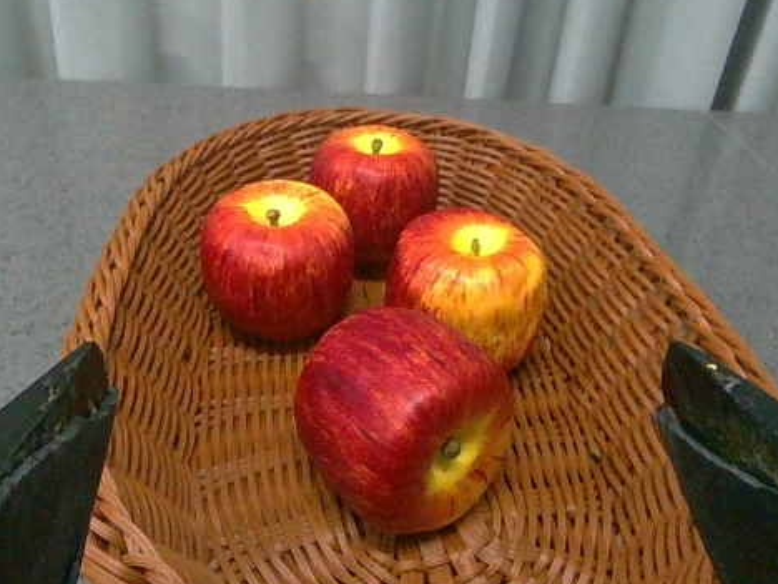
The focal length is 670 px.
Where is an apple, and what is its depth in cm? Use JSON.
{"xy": [404, 406], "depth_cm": 19.6}
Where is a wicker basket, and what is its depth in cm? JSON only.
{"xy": [216, 509], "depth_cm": 23.3}
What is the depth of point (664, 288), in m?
0.269
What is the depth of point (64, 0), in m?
0.618
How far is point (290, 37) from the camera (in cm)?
64.4
